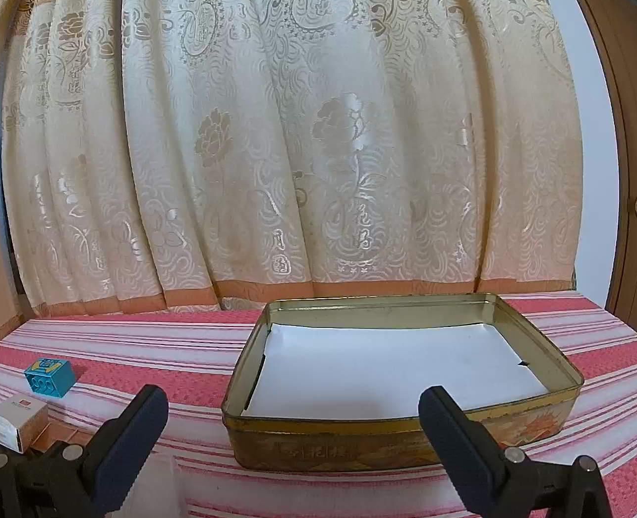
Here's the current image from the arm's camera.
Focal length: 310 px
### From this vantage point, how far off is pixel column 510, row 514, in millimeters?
38 mm

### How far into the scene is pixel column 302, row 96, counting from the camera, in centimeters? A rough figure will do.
39 cm

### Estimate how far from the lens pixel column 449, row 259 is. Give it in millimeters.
451 mm

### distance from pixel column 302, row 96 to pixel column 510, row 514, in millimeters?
456 mm

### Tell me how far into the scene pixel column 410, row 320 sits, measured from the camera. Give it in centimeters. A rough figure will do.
36 cm

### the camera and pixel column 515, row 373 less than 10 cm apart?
nope

